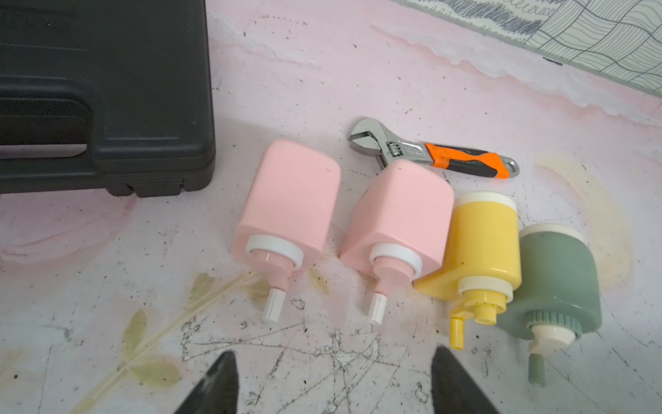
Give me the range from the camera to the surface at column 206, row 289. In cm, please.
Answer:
about 24.7 cm
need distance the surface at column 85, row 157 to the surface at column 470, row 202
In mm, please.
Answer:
about 259 mm
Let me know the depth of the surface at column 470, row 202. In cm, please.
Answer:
about 25.2 cm
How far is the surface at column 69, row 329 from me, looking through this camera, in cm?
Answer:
about 21.6 cm
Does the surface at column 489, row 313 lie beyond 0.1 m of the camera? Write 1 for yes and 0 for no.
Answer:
1
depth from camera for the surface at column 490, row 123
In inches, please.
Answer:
about 16.1 in
